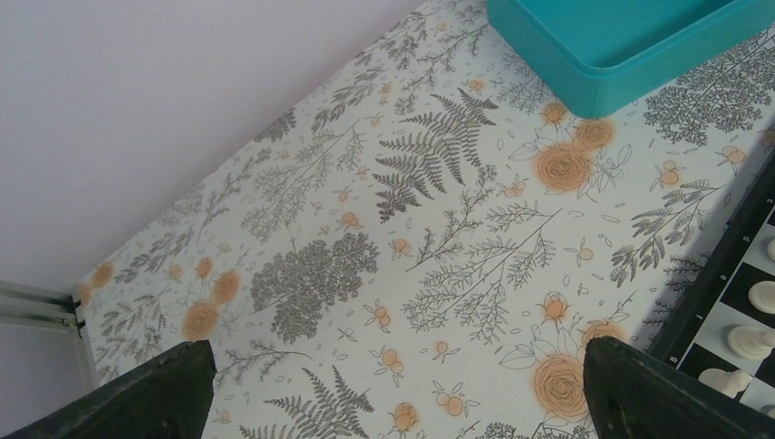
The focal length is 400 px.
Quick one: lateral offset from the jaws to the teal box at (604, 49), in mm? 194 mm right.
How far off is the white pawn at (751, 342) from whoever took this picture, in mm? 234 mm.
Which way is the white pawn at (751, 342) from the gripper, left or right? Right.
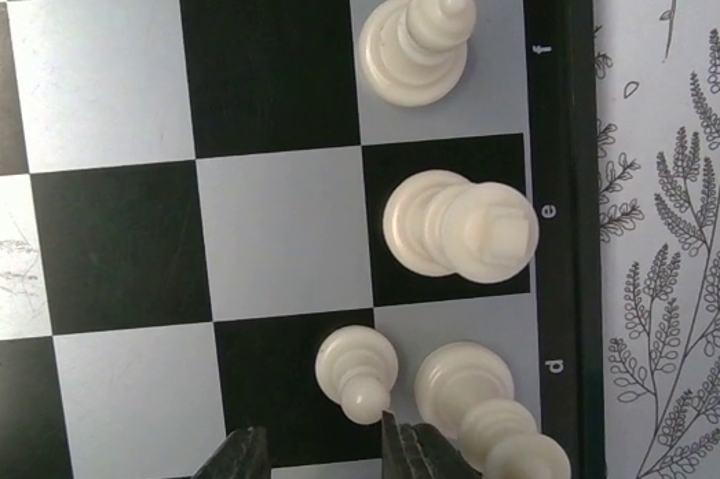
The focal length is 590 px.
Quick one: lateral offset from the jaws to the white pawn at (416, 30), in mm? 10 mm right.
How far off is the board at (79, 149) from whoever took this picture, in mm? 112 mm.
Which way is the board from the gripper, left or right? Left.
